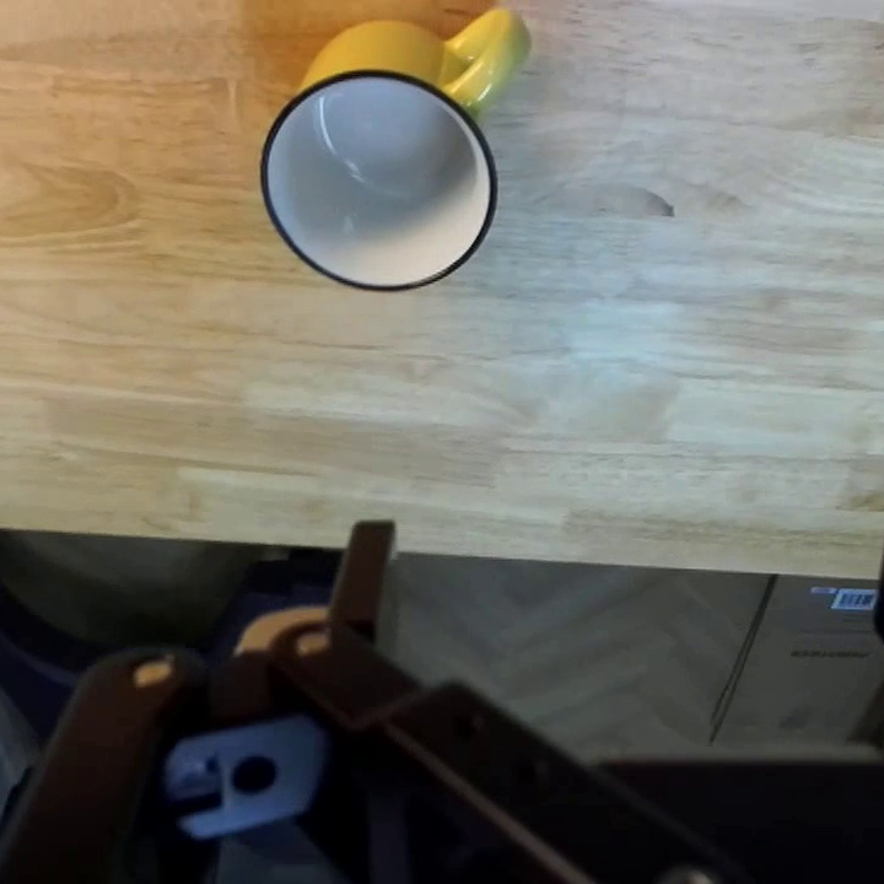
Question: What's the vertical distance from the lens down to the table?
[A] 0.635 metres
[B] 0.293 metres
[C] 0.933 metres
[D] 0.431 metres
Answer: D

